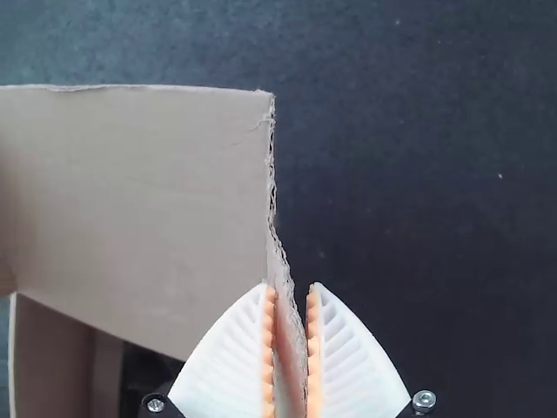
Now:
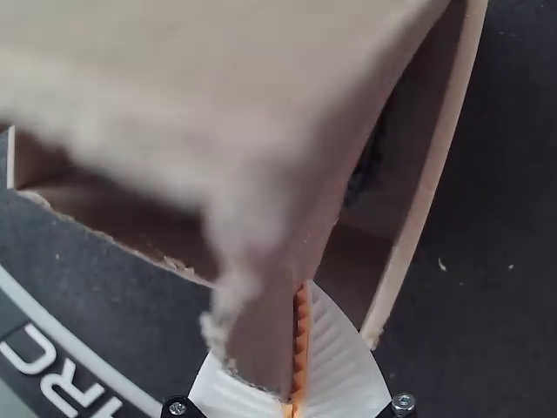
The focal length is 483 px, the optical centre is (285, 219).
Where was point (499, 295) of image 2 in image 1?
out of view
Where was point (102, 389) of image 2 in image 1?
out of view
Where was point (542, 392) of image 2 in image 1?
out of view
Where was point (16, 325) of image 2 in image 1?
out of view
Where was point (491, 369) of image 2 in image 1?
out of view
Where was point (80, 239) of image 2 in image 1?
out of view
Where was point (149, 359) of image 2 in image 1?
out of view
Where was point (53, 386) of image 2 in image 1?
out of view
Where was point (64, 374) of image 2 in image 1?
out of view
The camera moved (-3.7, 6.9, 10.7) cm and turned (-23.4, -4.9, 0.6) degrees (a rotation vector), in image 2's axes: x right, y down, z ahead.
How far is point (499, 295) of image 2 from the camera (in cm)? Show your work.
In image 1: out of view, so can't triangulate
Depth ≈ 21.7 cm
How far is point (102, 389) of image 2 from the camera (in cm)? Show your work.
In image 1: out of view, so can't triangulate
Depth ≈ 34.5 cm
